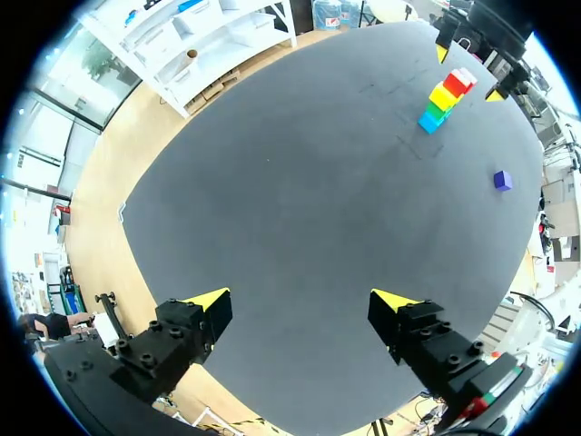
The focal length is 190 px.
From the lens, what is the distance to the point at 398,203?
23.7 centimetres

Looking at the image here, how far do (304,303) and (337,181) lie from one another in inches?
6.66

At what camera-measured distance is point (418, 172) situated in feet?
0.78

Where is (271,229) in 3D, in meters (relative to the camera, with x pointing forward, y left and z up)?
(0.253, 0.036, -0.009)

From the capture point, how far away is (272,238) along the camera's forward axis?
251mm

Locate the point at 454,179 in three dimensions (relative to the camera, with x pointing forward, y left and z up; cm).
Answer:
(22.9, -25.2, 7.0)

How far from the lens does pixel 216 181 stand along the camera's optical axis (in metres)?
0.27

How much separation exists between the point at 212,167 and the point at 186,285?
19.5 centimetres

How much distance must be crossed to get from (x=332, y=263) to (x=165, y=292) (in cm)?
28.9

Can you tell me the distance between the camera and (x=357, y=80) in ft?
0.87

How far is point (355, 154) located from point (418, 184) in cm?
10.3

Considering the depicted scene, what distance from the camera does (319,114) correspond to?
10.36 inches

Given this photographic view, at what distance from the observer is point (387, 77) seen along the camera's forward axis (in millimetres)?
260

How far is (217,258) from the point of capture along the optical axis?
0.26 m

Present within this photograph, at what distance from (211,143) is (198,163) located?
0.04 meters

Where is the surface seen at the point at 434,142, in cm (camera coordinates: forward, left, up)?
(23.9, -22.5, 13.3)

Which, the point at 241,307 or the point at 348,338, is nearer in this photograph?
the point at 348,338

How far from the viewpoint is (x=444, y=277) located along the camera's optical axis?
0.708 feet

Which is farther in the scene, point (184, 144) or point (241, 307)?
point (184, 144)

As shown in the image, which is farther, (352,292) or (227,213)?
(227,213)

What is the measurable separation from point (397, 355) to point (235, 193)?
264 millimetres
